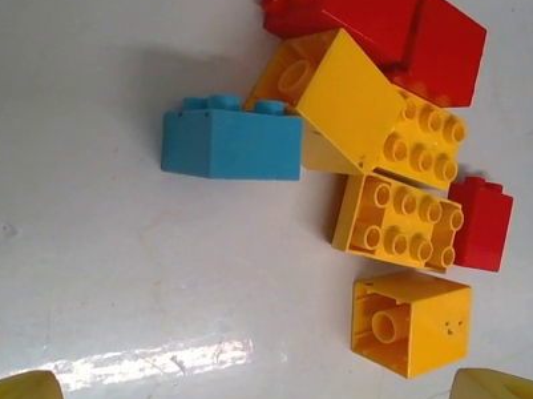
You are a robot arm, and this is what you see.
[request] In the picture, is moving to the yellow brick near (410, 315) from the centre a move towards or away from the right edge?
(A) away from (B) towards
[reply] B
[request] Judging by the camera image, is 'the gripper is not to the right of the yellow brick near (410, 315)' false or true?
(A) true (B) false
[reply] A
